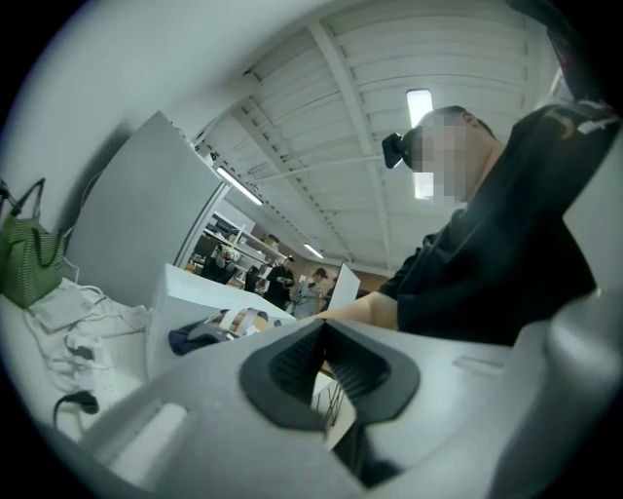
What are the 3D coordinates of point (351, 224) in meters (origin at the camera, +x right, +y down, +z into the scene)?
(0.847, -0.507, 3.274)

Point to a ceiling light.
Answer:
[420,105]

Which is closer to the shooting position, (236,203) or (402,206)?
(402,206)

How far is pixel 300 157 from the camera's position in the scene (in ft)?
6.667

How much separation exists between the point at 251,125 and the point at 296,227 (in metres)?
3.057

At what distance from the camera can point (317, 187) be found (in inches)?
100.54

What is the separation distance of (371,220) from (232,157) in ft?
10.137

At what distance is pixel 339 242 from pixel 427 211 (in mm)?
2509

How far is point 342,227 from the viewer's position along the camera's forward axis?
11.699 feet

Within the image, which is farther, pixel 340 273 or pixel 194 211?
pixel 340 273

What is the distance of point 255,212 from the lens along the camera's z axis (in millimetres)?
3747

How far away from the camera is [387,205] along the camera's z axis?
2277mm

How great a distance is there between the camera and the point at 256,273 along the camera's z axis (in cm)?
250.5

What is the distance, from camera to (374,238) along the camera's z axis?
341.4 centimetres

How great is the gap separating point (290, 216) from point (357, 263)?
2542mm

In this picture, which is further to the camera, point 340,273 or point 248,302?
point 340,273

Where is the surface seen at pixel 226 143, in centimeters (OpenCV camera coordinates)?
(-160.9, -188.0, 211.9)

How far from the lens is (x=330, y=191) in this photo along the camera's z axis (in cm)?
251.8
